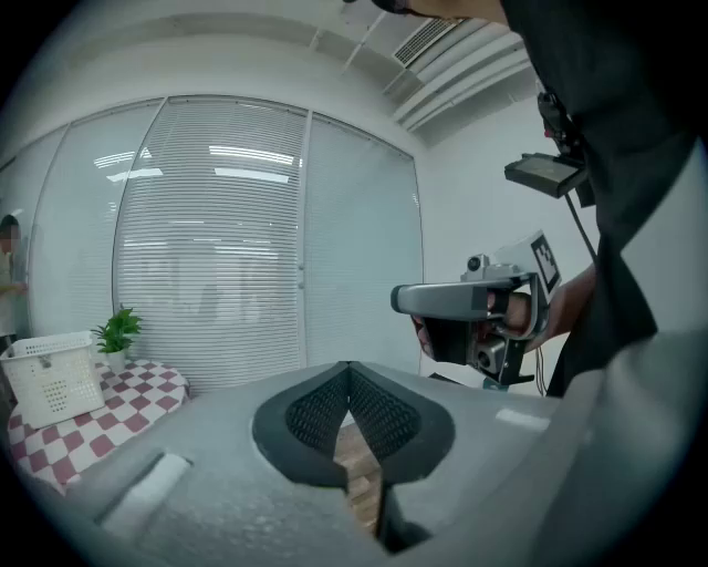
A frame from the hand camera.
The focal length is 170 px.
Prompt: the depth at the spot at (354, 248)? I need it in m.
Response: Roughly 1.107 m.

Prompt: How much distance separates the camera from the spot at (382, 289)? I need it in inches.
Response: Its depth is about 48.1 in.

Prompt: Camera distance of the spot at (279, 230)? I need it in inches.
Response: I'd say 34.3 in.

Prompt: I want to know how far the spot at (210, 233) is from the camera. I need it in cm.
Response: About 69.1 cm.

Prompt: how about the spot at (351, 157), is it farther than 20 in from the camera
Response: yes

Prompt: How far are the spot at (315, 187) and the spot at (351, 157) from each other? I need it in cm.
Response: That's roughly 42.2 cm.

